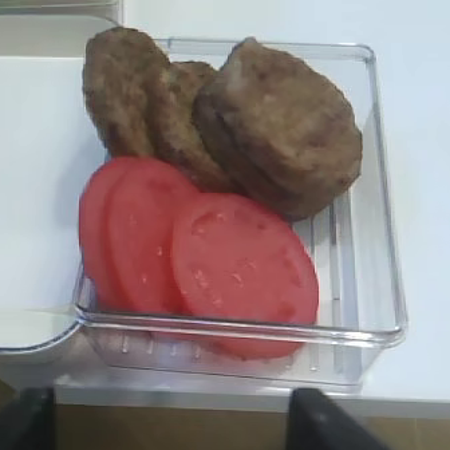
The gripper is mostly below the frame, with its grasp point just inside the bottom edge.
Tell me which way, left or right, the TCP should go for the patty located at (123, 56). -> The answer is left.
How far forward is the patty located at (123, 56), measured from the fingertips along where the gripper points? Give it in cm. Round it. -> Roughly 24 cm.
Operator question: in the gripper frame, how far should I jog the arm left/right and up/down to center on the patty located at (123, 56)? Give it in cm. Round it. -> The gripper should go 2 cm to the left and 6 cm up.
